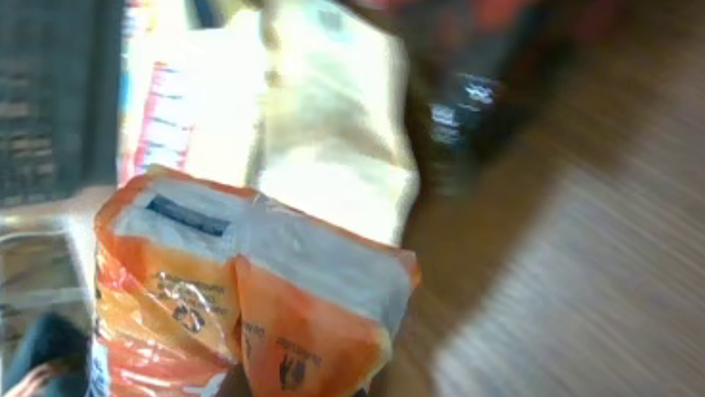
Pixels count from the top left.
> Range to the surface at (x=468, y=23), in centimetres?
That's 19.6 cm.
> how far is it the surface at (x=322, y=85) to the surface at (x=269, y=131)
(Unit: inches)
Just about 1.7 in.
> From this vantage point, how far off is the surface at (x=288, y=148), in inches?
Approximately 10.2 in.
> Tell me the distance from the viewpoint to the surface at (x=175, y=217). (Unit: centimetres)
The surface at (x=175, y=217) sits about 10.1 cm away.
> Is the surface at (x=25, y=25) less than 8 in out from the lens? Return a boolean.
False
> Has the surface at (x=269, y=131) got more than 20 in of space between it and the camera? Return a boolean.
False
